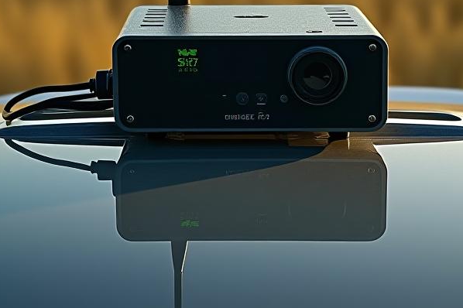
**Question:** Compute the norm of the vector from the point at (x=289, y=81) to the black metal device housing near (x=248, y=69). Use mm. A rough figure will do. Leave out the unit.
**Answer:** 25

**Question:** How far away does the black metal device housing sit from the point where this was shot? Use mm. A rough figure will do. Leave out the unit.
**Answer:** 989

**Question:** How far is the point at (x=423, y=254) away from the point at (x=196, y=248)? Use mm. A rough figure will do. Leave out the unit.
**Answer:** 111

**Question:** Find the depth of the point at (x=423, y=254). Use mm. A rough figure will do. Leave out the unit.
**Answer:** 834

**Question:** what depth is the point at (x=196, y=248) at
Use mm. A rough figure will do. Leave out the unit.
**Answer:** 829

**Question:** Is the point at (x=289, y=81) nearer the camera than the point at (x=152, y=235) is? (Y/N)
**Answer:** N

